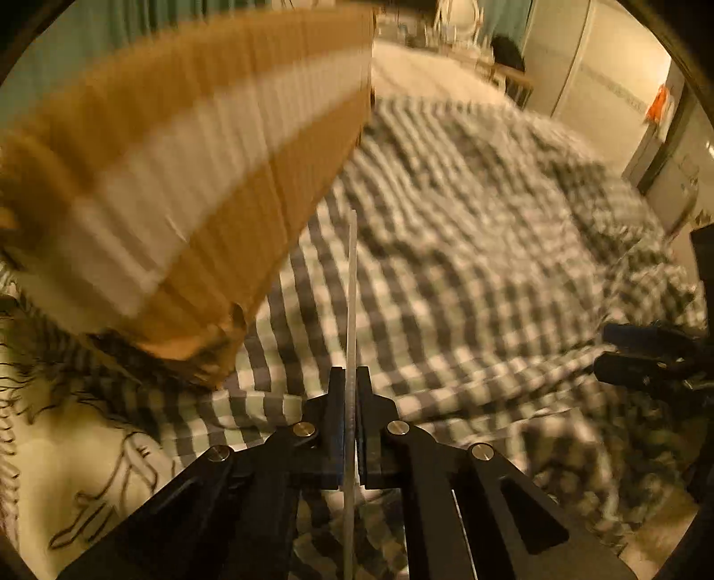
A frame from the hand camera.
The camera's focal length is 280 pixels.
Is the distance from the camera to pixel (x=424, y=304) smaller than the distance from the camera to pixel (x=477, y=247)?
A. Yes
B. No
A
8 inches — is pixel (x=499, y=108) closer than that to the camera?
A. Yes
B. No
B
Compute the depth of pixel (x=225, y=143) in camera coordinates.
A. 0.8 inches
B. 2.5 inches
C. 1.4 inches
B
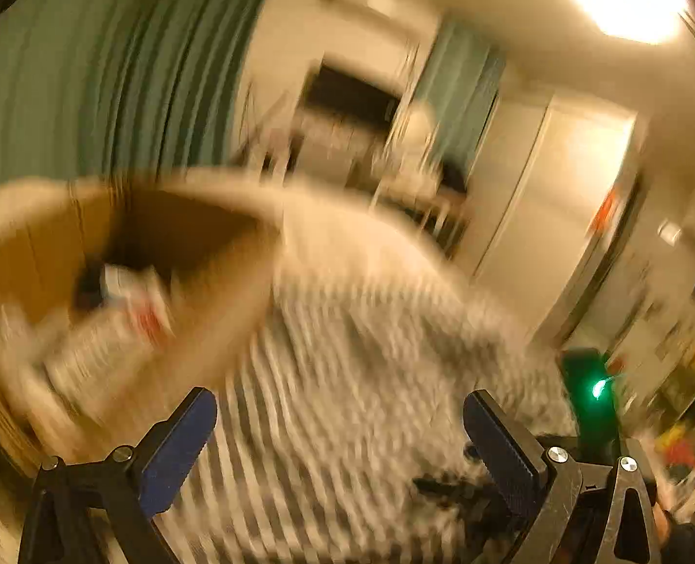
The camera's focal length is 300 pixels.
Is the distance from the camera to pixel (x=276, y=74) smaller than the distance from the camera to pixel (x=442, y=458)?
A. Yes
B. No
B
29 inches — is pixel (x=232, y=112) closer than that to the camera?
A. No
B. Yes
A
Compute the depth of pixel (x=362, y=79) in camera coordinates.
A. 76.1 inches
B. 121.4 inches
A
